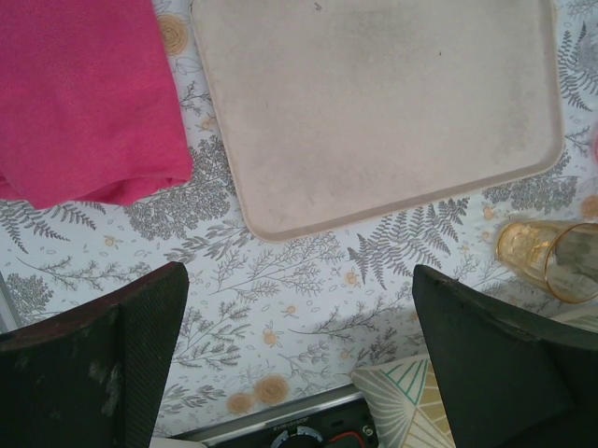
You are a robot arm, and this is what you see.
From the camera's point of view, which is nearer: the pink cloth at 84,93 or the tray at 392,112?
pink cloth
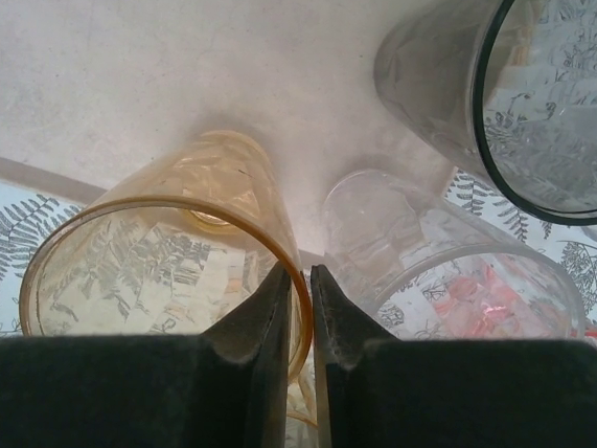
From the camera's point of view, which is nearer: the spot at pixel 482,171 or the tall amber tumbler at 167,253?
spot at pixel 482,171
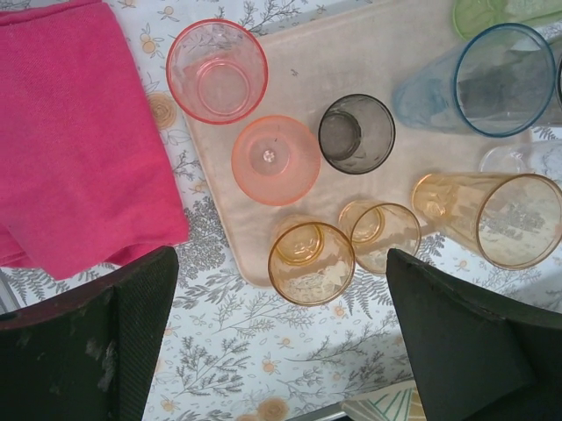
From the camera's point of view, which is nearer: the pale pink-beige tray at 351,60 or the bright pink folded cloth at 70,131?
bright pink folded cloth
